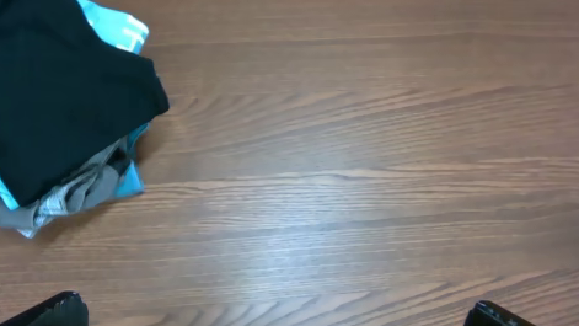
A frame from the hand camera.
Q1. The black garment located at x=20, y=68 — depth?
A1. 0.38 m

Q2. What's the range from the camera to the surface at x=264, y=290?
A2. 0.49 m

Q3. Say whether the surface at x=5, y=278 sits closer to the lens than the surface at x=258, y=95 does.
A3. yep

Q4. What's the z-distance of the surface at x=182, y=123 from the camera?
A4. 0.55 m

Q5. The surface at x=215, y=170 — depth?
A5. 0.53 m

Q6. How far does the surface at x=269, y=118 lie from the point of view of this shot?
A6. 0.57 m

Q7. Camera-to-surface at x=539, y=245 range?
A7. 0.56 m

